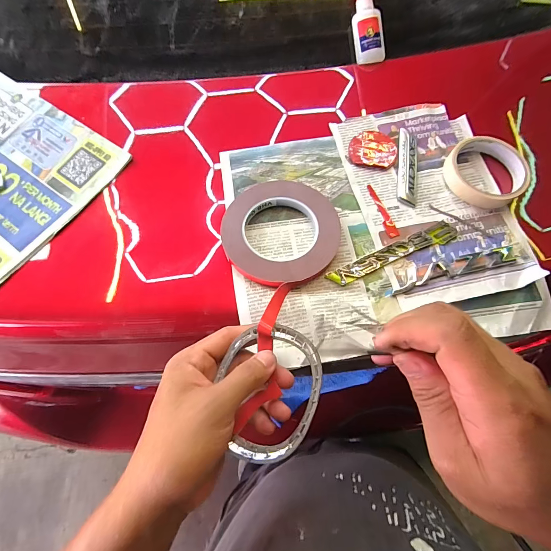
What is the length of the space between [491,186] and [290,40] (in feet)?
1.110

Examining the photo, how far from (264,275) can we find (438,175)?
9.76 inches

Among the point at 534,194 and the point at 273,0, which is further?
the point at 534,194

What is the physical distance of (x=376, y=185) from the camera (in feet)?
1.215

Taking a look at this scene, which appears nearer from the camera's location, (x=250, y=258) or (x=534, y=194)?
(x=250, y=258)

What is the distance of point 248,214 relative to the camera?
0.349 m

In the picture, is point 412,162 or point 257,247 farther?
point 412,162

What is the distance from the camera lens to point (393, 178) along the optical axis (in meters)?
0.373

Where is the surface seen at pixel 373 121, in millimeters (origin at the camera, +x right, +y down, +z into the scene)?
(127, -199, 403)

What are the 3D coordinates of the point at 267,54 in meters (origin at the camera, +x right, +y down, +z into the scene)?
(-0.011, -0.316, 0.445)

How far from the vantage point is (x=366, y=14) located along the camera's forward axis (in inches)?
17.11

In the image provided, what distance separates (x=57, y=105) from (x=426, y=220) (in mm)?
501

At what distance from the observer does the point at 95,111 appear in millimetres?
419

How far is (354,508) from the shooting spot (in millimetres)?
274

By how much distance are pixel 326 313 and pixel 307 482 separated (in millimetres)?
176

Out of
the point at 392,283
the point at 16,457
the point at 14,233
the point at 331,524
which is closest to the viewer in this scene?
the point at 331,524

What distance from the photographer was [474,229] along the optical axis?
0.345 m

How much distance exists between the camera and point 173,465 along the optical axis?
19.4 cm

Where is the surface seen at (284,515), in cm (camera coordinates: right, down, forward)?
(0.8, 21.5, 28.0)

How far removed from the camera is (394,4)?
45.6 centimetres

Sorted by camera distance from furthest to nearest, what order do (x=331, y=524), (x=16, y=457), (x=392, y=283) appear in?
(x=16, y=457), (x=392, y=283), (x=331, y=524)

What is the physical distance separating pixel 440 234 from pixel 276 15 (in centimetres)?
38.0

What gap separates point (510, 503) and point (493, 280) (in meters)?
0.225
